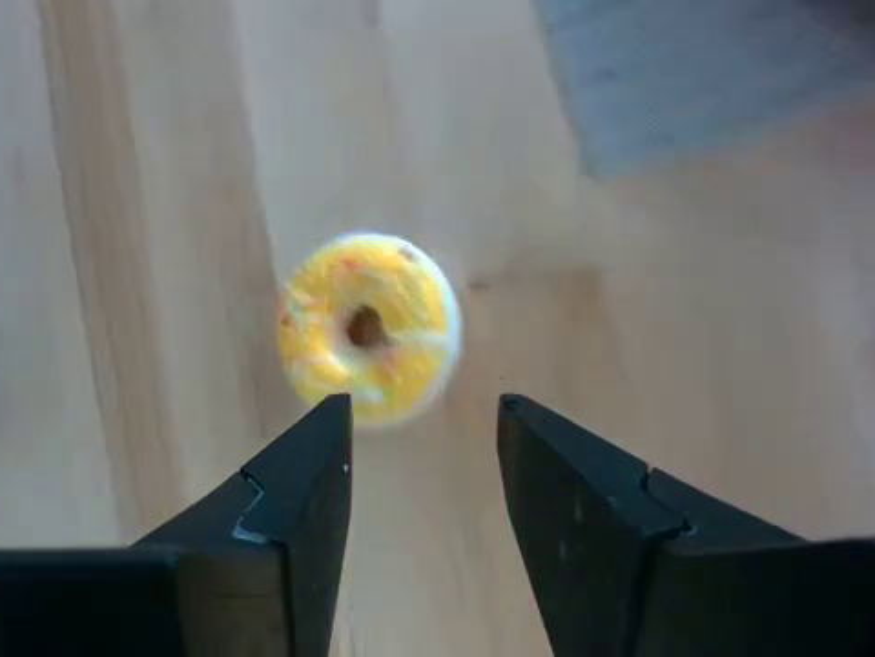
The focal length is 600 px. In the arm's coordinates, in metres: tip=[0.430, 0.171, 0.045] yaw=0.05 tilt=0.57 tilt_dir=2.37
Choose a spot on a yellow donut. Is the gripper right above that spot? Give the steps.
Yellow donut: pixel (367, 329)
Spot straight below the gripper: (496, 409)
Error right in the image ~ -0.029 m
Error up in the image ~ 0.020 m
Image right, in the arm's axes = (cos(yaw), sin(yaw)) = (cos(0.05), sin(0.05)) = (0.999, 0.050)
Image up, in the arm's axes = (-sin(yaw), cos(yaw)) = (-0.050, 0.999)
Move = error right * image right + error up * image up = -0.029 * (0.999, 0.050) + 0.020 * (-0.050, 0.999) = (-0.030, 0.019) m
Goal = tip + move = (0.430, 0.171) + (-0.030, 0.019) = (0.400, 0.190) m
Distance to move = sqrt((-0.030)**2 + 0.019**2) = 0.036 m
Lined up (within 0.02 m)? 0.036 >= 0.02, so no
